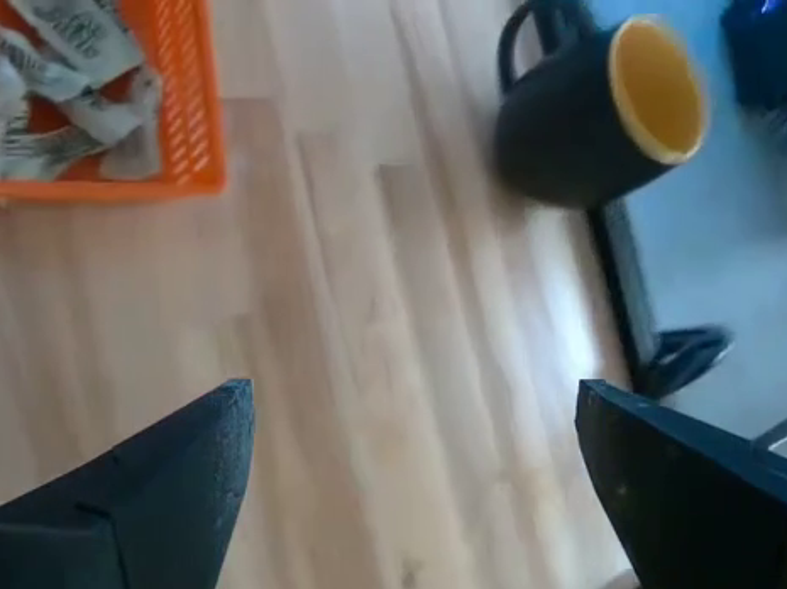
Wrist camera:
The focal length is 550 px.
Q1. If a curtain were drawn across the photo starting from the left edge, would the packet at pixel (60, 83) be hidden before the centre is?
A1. Yes

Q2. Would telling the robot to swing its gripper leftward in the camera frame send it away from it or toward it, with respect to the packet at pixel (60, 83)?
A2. Toward it

